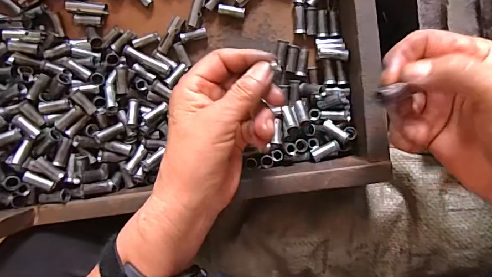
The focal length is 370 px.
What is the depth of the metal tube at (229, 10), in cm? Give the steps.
Endpoints: (217, 8), (245, 14)
Physical size ≈ 2.7 cm
Apparent size = sqrt((245 - 217)^2 + (14 - 8)^2) = 29 px
Distance = focal length * physical size / apparent size = 370 * 2.7 / 29 = 34.4 cm
